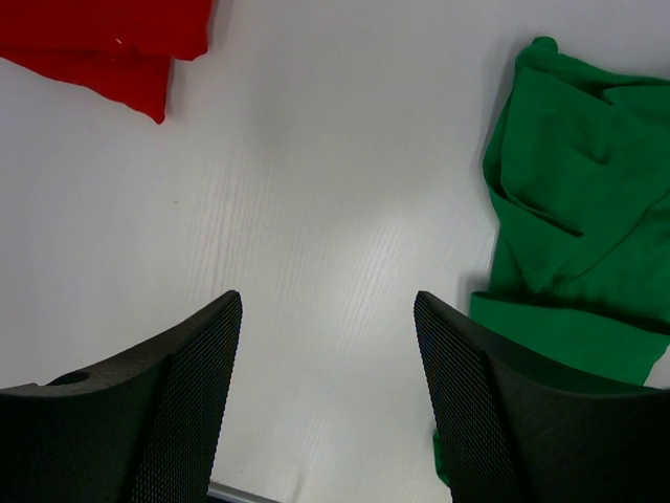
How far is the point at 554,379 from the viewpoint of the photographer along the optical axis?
0.074 metres

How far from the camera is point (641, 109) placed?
285mm

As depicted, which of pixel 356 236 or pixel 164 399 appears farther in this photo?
pixel 356 236

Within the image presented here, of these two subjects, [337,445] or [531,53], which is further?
[337,445]

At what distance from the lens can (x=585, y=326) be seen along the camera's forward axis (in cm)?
32.9

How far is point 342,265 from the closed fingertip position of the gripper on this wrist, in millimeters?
209

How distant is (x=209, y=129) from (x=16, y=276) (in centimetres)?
24.6

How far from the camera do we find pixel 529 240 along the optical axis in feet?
1.028

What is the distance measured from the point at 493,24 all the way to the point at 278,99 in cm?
16.8

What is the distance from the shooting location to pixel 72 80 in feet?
1.047

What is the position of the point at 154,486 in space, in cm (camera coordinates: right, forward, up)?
(-3.5, 7.9, -4.5)

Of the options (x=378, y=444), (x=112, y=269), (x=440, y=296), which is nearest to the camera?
(x=440, y=296)

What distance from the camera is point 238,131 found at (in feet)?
1.100

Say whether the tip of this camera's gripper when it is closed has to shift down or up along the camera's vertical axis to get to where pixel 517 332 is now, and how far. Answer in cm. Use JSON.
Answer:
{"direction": "down", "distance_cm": 4.8}

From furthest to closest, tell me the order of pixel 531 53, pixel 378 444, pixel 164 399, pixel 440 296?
pixel 378 444 → pixel 440 296 → pixel 531 53 → pixel 164 399

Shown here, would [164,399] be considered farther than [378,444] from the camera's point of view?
No

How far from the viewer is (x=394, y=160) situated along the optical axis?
329 mm

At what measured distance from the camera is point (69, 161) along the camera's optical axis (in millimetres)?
356

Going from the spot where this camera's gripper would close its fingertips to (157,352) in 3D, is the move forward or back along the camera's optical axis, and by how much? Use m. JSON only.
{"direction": "back", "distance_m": 0.058}

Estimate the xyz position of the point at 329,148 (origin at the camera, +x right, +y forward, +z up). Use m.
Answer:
(-0.006, 0.332, 0.085)

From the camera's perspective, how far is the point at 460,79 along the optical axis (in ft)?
1.010

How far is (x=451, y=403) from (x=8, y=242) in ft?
1.442

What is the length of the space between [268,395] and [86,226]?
232mm

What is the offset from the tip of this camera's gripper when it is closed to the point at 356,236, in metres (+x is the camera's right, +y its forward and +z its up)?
(0.021, 0.201, 0.033)

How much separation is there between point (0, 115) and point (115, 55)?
136 millimetres

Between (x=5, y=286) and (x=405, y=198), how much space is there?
392 millimetres

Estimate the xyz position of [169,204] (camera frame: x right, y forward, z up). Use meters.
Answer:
(-0.146, 0.359, 0.043)
